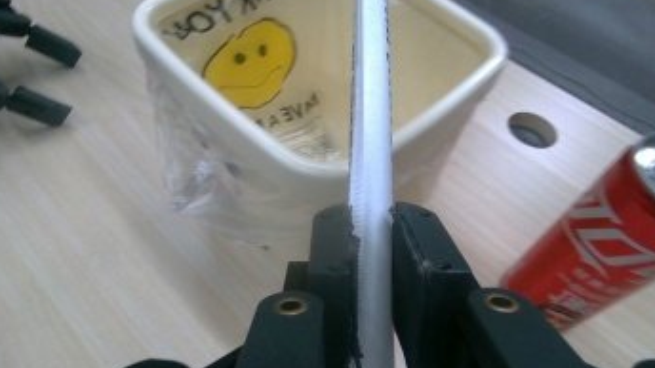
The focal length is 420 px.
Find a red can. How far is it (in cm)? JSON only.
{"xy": [654, 212], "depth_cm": 17.8}
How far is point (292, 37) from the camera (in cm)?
30.6
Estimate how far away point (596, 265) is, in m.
0.21
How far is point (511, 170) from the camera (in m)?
0.37
